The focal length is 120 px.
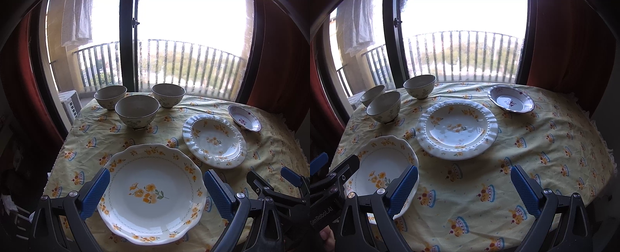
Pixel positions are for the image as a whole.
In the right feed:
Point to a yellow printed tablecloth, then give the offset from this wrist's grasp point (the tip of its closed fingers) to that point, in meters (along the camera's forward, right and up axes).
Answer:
[552, 155], offset (0.136, 0.247, -0.026)

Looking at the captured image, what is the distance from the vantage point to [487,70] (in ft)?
2.259

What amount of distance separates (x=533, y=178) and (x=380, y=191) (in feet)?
0.928

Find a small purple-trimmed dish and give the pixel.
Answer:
[511,98]

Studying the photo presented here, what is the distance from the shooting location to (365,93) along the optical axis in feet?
1.236

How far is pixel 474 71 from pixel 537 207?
774mm

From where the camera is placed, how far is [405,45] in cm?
49.2

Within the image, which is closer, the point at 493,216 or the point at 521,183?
the point at 521,183

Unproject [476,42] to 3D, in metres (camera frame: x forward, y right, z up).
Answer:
(0.548, 0.073, 0.524)

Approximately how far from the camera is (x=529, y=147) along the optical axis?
281mm

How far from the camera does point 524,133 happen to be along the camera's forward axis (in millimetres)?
315

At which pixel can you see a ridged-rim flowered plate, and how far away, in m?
[457, 129], 0.320 m

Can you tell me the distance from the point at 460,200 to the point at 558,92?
0.745 m

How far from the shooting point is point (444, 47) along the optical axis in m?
0.556

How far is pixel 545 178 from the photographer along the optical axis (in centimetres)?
22.4

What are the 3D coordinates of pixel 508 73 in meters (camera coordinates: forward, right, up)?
(0.692, 0.303, 0.403)

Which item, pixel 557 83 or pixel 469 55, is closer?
pixel 557 83

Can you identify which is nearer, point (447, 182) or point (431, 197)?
point (431, 197)

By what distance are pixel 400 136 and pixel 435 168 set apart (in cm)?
14.1

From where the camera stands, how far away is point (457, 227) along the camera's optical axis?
0.167 metres
